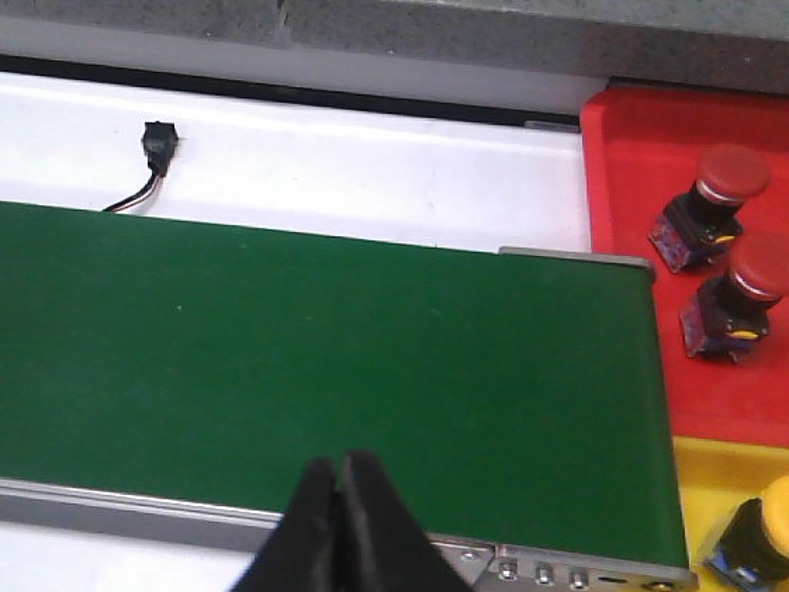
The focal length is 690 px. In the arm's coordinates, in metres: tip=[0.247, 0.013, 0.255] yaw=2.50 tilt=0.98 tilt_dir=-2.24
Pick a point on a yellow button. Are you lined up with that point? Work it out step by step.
Yellow button: at (775, 498)
Spot straight below the gripper: below the image
Gap right in the image ≈ 0.179 m
Gap up in the image ≈ 0.064 m
Image right, in the arm's axes = (cos(yaw), sin(yaw)) = (cos(2.50), sin(2.50)) = (-0.801, 0.598)
Image up, in the arm's axes = (-sin(yaw), cos(yaw)) = (-0.598, -0.801)
Move = gap right · image right + gap up · image up = 0.179 · (-0.801, 0.598) + 0.064 · (-0.598, -0.801) = (-0.182, 0.056) m
New position = tip + move = (0.247, 0.013) + (-0.182, 0.056) = (0.065, 0.069) m
Length of the move = √((-0.182)² + 0.056²) = 0.190 m
Lined up (within 0.02 m)? 0.190 ≥ 0.02, so no
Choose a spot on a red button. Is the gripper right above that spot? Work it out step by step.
Red button: at (734, 172)
Spot straight below the gripper: below the image
Gap right in the image ≈ 0.214 m
Gap up in the image ≈ 0.238 m
Image right, in the arm's axes = (cos(yaw), sin(yaw)) = (cos(2.50), sin(2.50)) = (-0.801, 0.598)
Image up, in the arm's axes = (-sin(yaw), cos(yaw)) = (-0.598, -0.801)
Move = gap right · image right + gap up · image up = 0.214 · (-0.801, 0.598) + 0.238 · (-0.598, -0.801) = (-0.314, -0.063) m
New position = tip + move = (0.247, 0.013) + (-0.314, -0.063) = (-0.067, -0.050) m
Length of the move = √((-0.314)² + (-0.063)²) = 0.320 m
Lined up (within 0.02 m)? 0.320 ≥ 0.02, so no
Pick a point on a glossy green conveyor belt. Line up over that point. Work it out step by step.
Glossy green conveyor belt: at (75, 348)
Spot straight below the gripper: below the image
Gap right in the image ≈ -0.121 m
Gap up in the image ≈ 0.139 m
Image right, in the arm's axes = (cos(yaw), sin(yaw)) = (cos(2.50), sin(2.50)) = (-0.801, 0.598)
Image up, in the arm's axes = (-sin(yaw), cos(yaw)) = (-0.598, -0.801)
Move = gap right · image right + gap up · image up = -0.121 · (-0.801, 0.598) + 0.139 · (-0.598, -0.801) = (0.014, -0.184) m
New position = tip + move = (0.247, 0.013) + (0.014, -0.184) = (0.261, -0.171) m
Length of the move = √(0.014² + (-0.184)²) = 0.185 m
Lined up before moving (within 0.02 m)? 0.185 ≥ 0.02, so no
